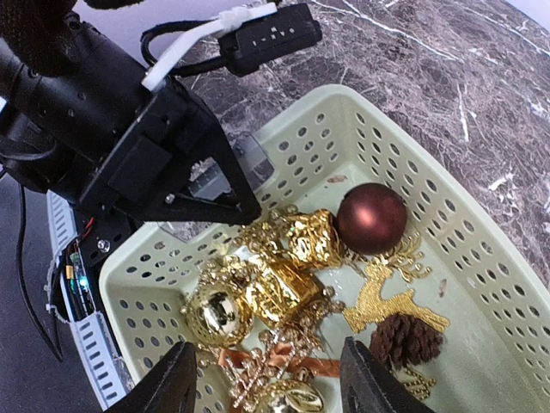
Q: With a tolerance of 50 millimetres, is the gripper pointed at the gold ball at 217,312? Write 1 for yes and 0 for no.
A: 0
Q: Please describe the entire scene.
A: A perforated basket containing festive ornaments, including a glittery reindeer, a pinecone, a ball and small wrapped gift shapes, rests on a marbled surface. A black robotic arm with attached cables extends over the basket from the upper left. Two dark, ridged gripper fingers are visible at the bottom edge.
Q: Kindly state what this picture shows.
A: The picture shows a robotic gripper positioned over a basket of decorative ornaments, with another black robotic arm at the upper left.
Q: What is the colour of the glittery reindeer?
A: The reindeer is gold.
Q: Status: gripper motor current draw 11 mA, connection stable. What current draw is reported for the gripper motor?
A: The reported current draw is 11 mA.
